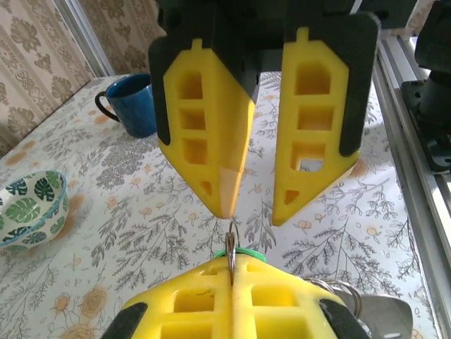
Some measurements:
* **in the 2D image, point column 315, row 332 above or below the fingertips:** below
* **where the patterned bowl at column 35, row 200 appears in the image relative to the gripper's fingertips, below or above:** above
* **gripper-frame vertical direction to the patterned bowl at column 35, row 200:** down
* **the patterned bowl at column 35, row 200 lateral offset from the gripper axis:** 28 cm to the left
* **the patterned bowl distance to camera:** 39 cm
